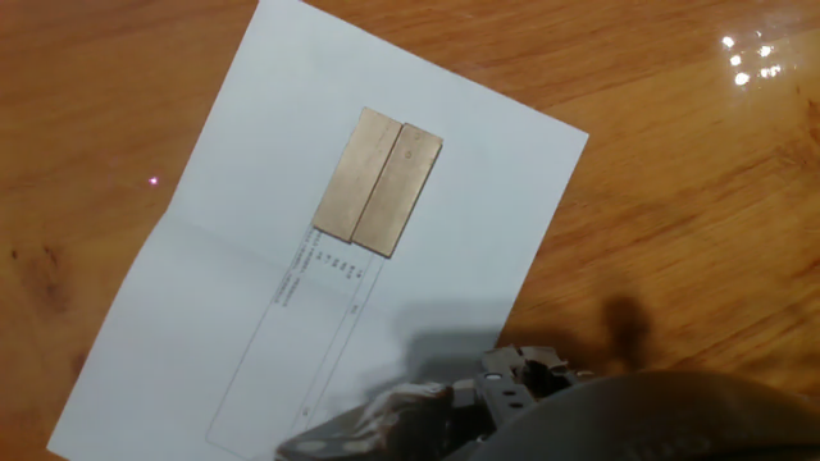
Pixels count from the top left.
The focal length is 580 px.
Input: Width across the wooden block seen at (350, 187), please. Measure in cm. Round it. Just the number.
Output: 2
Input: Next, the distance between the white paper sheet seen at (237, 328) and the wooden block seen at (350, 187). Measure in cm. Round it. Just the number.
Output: 11
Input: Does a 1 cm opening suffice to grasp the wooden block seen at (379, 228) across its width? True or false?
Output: false
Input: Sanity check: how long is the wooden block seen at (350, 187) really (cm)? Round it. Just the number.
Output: 8
